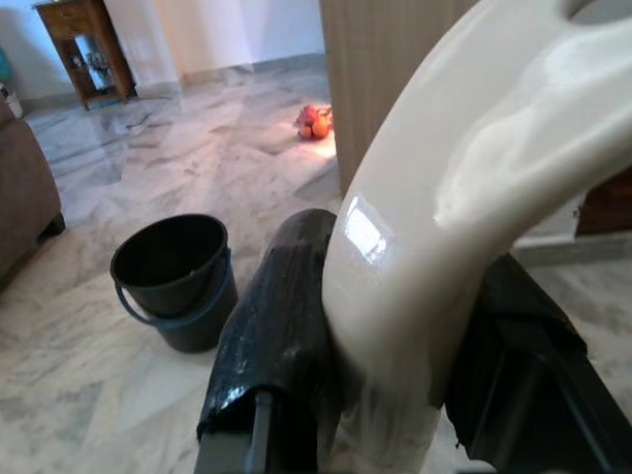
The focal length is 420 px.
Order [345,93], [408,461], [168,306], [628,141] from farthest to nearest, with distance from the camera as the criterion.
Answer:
[345,93] → [168,306] → [408,461] → [628,141]

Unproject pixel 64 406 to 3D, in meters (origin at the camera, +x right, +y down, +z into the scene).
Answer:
(-0.610, 0.411, 1.018)

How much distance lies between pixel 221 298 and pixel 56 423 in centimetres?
48.1

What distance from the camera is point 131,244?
3.441ft

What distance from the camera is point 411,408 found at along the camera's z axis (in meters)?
0.068

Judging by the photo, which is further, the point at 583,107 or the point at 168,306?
the point at 168,306

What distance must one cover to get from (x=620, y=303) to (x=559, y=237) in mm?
203

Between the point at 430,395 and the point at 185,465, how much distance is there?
37.95 inches

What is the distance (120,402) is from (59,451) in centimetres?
14.7

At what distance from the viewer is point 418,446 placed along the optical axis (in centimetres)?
8.0

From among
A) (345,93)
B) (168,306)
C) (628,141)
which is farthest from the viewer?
(345,93)

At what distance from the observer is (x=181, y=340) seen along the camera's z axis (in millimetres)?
1022

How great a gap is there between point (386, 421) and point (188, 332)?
999 mm

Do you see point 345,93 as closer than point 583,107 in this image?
No

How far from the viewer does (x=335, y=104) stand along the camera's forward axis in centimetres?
132.1

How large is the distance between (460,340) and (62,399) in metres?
1.228

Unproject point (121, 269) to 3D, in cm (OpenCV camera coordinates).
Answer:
(-46.6, 7.7, 100.1)

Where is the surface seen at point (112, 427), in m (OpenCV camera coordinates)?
(-0.464, 0.433, 0.956)

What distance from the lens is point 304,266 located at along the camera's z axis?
0.212 ft

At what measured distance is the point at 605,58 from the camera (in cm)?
5.1

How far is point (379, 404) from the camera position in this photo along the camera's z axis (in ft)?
0.215

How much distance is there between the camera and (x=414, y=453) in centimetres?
8.1

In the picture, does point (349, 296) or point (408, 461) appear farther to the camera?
point (408, 461)
